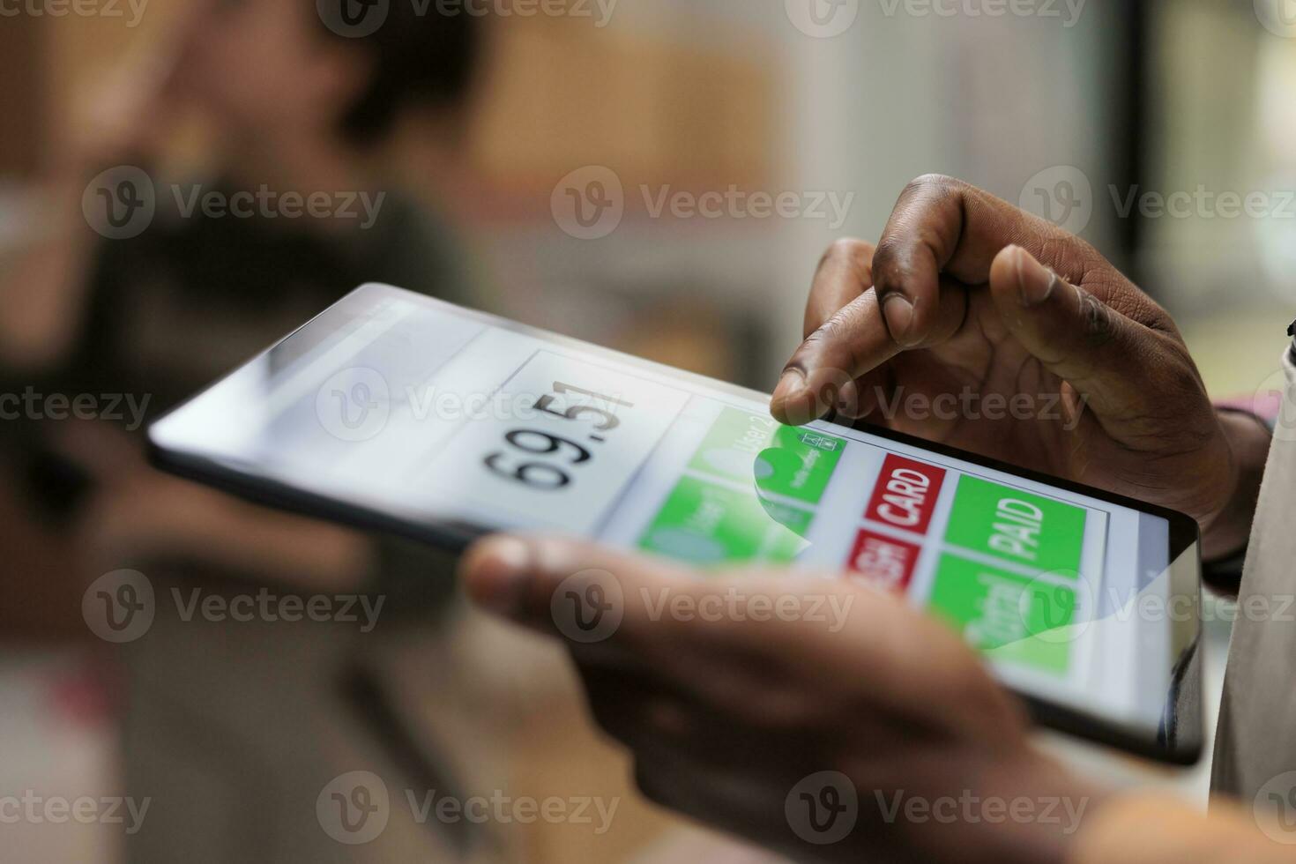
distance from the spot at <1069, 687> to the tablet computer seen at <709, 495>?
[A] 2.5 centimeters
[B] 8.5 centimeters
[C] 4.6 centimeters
B
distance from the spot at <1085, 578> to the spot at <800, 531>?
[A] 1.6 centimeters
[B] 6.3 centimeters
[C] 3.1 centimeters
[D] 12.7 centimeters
B
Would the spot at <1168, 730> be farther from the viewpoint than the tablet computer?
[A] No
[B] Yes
A
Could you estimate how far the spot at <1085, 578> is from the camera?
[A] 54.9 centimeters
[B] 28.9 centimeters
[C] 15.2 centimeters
B
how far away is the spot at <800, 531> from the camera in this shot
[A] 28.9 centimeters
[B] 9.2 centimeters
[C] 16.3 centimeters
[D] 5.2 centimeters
A
